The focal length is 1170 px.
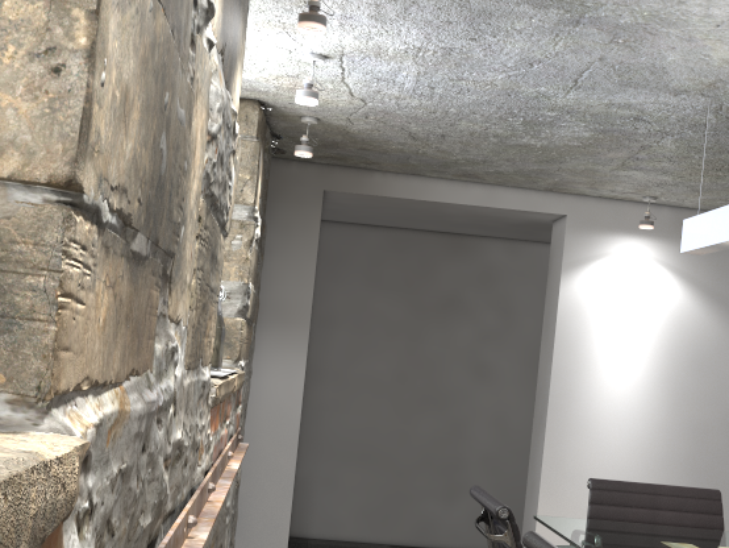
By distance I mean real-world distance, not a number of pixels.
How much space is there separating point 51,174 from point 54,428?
22cm

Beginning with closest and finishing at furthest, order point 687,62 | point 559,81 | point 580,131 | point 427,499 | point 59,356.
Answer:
point 59,356 < point 687,62 < point 559,81 < point 580,131 < point 427,499

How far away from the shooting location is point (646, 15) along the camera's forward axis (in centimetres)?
311

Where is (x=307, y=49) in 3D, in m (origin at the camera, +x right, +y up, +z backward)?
(-0.18, 0.73, -3.88)

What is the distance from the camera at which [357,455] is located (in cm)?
739

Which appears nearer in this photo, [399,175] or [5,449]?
[5,449]

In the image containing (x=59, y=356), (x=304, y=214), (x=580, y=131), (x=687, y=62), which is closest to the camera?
(x=59, y=356)

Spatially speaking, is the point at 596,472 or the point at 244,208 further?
the point at 596,472

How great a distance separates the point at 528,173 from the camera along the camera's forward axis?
573 cm

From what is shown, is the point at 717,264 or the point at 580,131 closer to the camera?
the point at 580,131

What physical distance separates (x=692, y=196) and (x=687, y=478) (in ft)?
4.98

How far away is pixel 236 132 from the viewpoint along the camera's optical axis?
2.88 meters

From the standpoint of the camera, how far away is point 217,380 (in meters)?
3.20

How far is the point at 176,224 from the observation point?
1798mm

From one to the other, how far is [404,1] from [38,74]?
7.67ft

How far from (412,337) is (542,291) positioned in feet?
2.96

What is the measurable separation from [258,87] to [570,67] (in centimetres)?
132

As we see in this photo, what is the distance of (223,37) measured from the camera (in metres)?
2.40

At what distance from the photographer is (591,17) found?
320cm

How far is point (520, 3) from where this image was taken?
3.15m

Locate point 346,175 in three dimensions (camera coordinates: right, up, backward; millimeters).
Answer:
(-88, 505, -6124)

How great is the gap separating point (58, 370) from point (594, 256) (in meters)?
5.36

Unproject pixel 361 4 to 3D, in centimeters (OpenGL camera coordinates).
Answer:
(-1, 75, -333)
